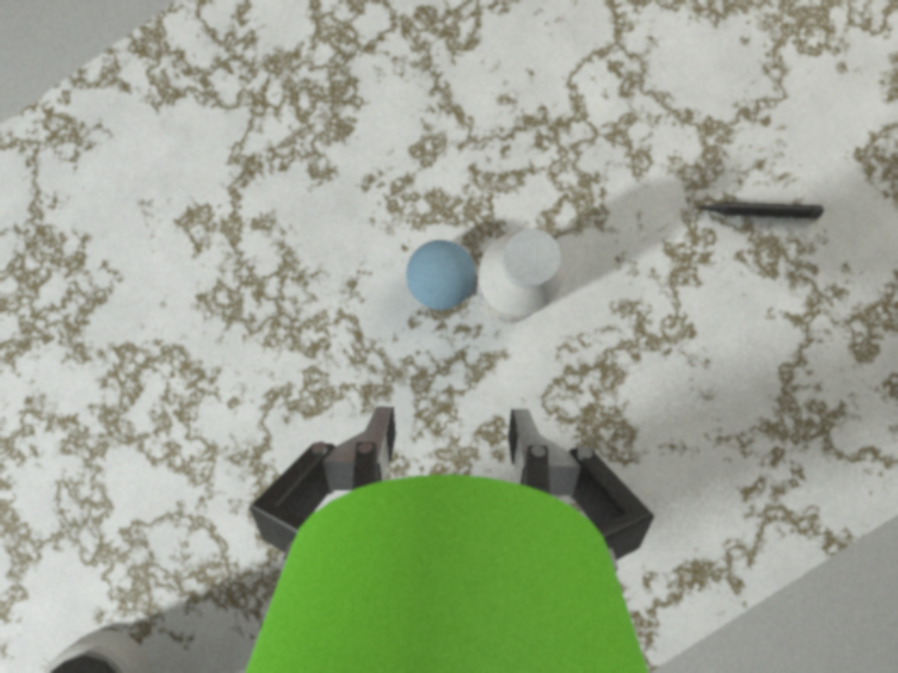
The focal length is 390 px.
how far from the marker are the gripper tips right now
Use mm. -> About 345 millimeters
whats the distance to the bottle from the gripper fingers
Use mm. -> About 96 millimeters
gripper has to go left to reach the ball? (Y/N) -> Y
